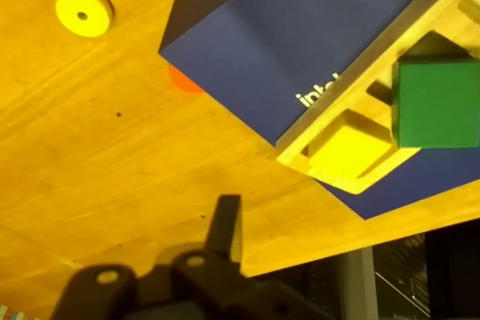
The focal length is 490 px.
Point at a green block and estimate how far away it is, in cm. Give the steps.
Location: (437, 107)
Edge pixels: (437, 147), (439, 57)
Size in pixels = √((439 - 437)² + (147 - 57)²) = 90 px
Real size ≈ 3.5 cm
Depth = focal length × real size / size in pixels = 490 × 3.5 / 90 = 19.1 cm
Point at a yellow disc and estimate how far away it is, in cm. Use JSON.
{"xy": [82, 7], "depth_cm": 33.5}
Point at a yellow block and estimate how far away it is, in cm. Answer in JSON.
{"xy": [350, 145], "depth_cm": 23.4}
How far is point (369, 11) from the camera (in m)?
0.194
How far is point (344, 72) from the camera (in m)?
0.217
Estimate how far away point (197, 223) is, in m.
0.566
